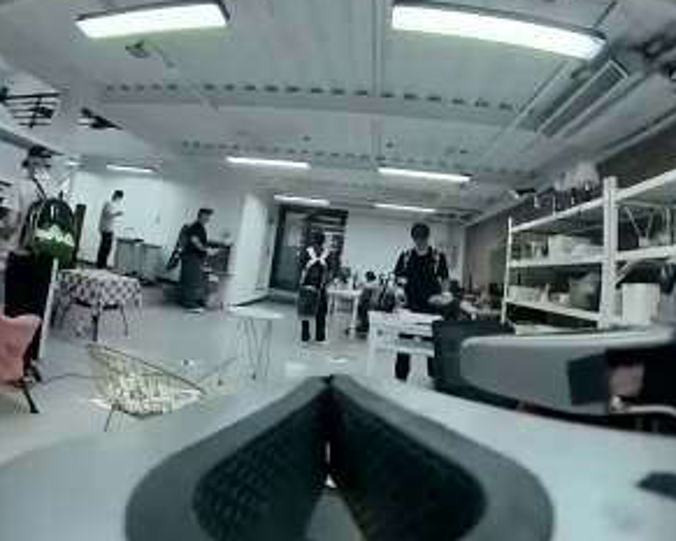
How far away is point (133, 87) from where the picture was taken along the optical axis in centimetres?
340.8

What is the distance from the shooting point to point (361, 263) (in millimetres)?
4870

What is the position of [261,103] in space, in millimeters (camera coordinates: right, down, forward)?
(-799, -1734, 3313)

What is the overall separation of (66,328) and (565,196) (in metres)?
5.330

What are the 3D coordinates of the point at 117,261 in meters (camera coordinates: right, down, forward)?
(-3.380, -0.044, 4.845)

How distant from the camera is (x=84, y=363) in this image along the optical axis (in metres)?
2.568

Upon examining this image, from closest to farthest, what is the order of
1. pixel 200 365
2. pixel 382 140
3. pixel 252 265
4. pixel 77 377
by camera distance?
pixel 77 377
pixel 200 365
pixel 382 140
pixel 252 265

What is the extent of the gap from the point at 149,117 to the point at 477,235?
4.807 meters

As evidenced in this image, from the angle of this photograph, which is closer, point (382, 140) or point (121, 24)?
point (121, 24)

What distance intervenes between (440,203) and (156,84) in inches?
152.86

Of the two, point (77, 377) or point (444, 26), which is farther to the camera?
point (77, 377)

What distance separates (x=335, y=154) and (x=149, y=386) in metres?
3.834

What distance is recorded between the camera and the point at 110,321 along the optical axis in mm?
3870

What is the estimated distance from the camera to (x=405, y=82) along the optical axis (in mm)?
2919

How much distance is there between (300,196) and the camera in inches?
184.20

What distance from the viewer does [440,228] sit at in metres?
4.722

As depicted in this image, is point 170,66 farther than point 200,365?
No

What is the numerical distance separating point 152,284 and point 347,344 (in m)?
3.000

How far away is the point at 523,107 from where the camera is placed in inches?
117.60

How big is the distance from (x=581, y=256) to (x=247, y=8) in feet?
10.775

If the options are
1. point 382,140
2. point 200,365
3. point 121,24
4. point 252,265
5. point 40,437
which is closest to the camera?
point 40,437

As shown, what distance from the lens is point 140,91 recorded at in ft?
11.297

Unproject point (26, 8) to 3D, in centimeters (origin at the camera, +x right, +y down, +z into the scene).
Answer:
(-272.8, -216.3, 183.2)
